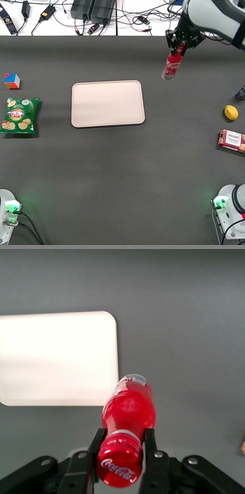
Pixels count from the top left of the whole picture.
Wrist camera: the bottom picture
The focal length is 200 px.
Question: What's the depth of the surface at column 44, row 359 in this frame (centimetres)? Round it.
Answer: Roughly 57 centimetres.

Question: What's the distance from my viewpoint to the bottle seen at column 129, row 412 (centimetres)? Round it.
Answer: It's about 16 centimetres away.

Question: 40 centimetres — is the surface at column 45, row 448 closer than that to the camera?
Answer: Nope.

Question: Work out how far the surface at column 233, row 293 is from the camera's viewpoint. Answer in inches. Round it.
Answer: That's 19 inches.

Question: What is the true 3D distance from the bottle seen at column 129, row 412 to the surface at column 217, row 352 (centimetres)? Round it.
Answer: Somewhere around 45 centimetres.

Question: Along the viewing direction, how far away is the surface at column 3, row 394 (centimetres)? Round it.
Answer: The depth is 60 centimetres.

